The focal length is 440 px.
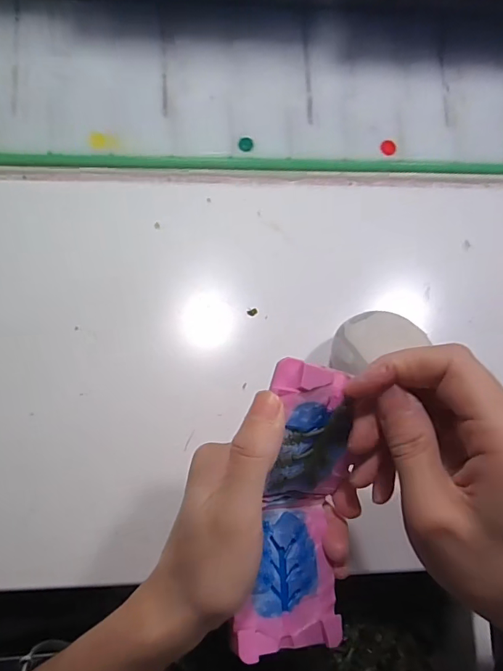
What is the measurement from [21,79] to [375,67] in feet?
0.770

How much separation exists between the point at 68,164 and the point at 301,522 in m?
0.266

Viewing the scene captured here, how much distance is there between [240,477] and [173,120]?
250 mm

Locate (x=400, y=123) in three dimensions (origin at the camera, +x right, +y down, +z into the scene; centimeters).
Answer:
(10.0, -13.4, 34.1)

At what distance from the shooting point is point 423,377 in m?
0.170

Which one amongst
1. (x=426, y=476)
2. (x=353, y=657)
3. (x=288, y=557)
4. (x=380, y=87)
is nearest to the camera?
(x=426, y=476)

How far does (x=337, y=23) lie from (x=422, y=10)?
0.068 metres

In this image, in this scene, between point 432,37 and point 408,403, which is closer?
point 408,403

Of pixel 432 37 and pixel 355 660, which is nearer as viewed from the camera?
pixel 355 660

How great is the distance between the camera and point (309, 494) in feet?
0.692

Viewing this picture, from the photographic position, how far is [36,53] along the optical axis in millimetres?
330

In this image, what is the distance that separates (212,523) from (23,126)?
11.06 inches

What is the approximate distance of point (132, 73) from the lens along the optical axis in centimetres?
33.2

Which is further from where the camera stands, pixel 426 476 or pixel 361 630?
pixel 361 630

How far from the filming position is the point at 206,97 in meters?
0.332

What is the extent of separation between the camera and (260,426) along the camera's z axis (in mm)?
174

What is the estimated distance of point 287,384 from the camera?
187 millimetres

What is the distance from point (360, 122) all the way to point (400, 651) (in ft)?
1.280

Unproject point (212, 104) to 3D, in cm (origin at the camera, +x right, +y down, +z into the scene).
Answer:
(-2.6, -14.2, 33.1)

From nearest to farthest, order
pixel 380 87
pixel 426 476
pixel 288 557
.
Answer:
1. pixel 426 476
2. pixel 288 557
3. pixel 380 87

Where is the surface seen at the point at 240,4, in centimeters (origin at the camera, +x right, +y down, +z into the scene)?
(-0.9, -21.8, 36.7)

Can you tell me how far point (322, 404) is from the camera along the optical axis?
191 millimetres

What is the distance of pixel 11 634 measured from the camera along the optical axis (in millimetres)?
248
